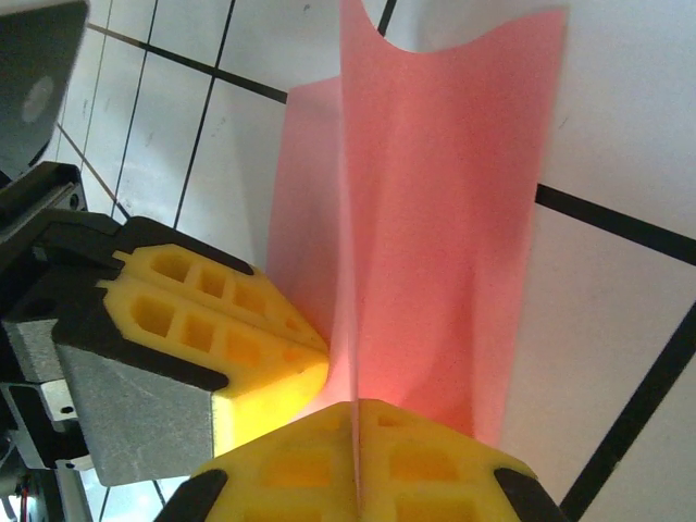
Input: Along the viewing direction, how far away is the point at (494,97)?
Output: Seen from the camera, the point at (494,97) lies at a depth of 3.9 in.
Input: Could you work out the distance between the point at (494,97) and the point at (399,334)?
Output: The distance from the point at (494,97) to the point at (399,334) is 2.4 in.
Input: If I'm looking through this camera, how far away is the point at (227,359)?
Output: The camera is separated from the point at (227,359) by 4.2 in.
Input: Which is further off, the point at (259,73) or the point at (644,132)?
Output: Between the point at (259,73) and the point at (644,132), the greater distance from the camera belongs to the point at (259,73).
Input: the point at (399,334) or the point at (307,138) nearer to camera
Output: From the camera's viewpoint, the closer of the point at (399,334) and the point at (307,138) is the point at (399,334).
